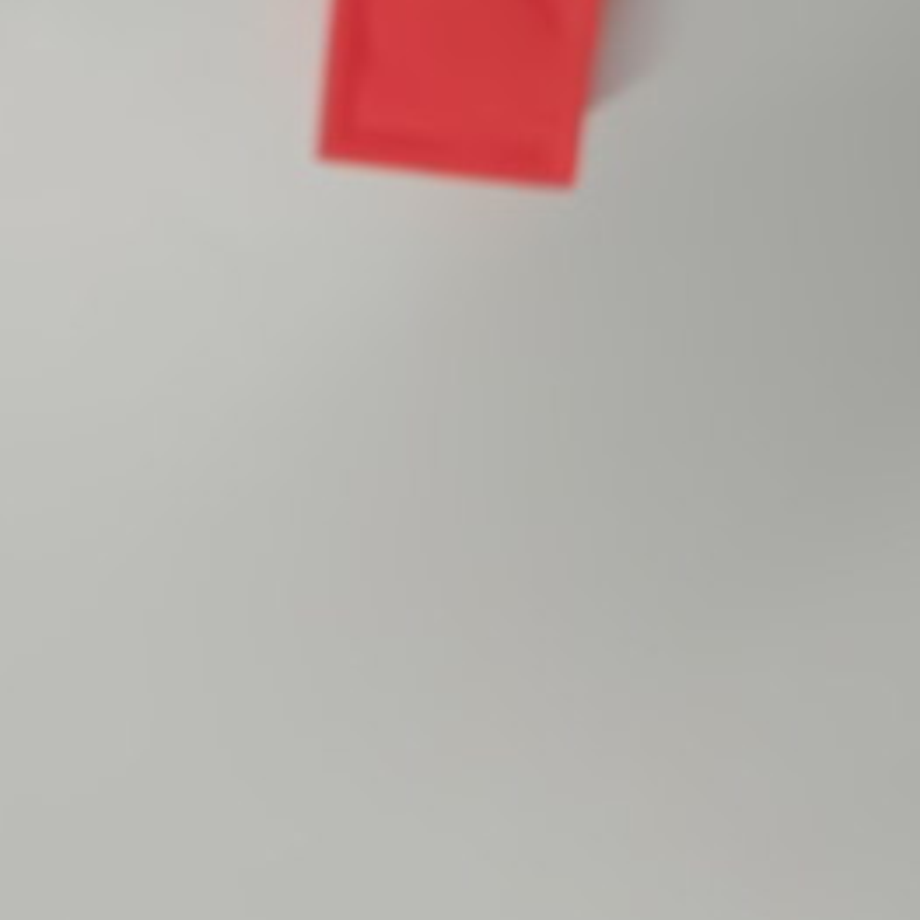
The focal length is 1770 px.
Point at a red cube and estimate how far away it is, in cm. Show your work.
Pixel: (463, 43)
Opposite edges: (333, 17), (596, 49)
Size in pixels = √((596 - 333)² + (49 - 17)²) = 265 px
Actual size ≈ 5.4 cm
Distance = focal length · actual size / size in pixels = 1770 · 5.4 / 265 = 36.1 cm
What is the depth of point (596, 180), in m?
0.418
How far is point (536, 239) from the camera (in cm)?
42.3
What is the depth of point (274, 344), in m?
0.432
